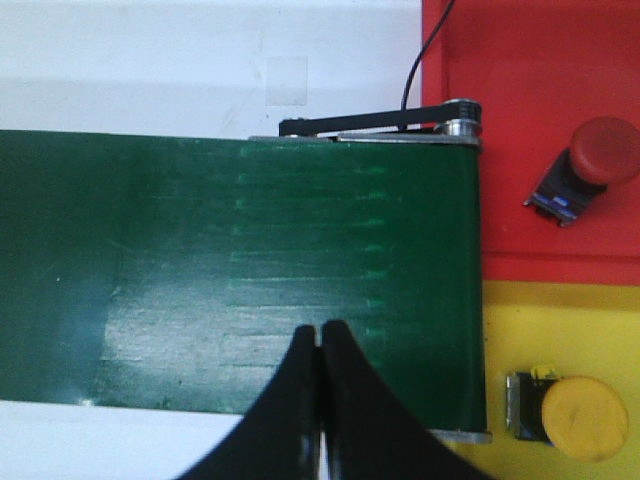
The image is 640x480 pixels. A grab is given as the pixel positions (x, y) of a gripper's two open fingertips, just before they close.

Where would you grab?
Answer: [[553, 473], [564, 354]]

